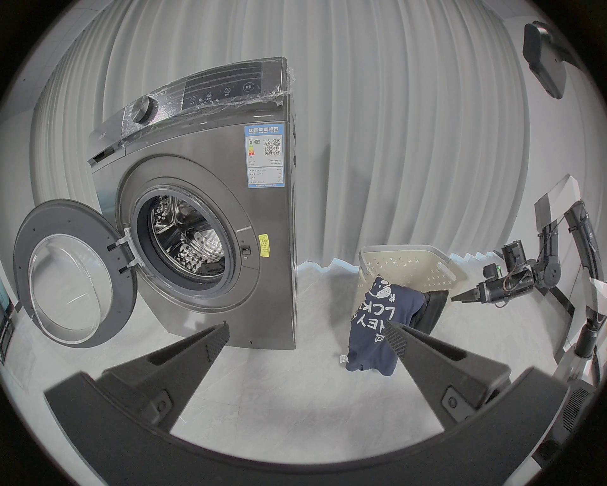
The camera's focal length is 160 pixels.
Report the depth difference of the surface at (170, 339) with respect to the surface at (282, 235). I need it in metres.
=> ~0.213 meters
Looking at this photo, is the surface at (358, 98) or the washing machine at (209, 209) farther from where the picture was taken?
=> the surface at (358, 98)
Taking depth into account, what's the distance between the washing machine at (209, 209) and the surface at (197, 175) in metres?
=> ~0.074 meters
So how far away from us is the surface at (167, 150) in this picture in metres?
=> ~0.239 meters
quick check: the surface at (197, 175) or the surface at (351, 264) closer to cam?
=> the surface at (197, 175)
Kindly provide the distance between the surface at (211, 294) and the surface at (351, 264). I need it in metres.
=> ~0.853 meters
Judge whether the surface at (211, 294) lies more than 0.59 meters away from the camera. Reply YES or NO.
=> NO
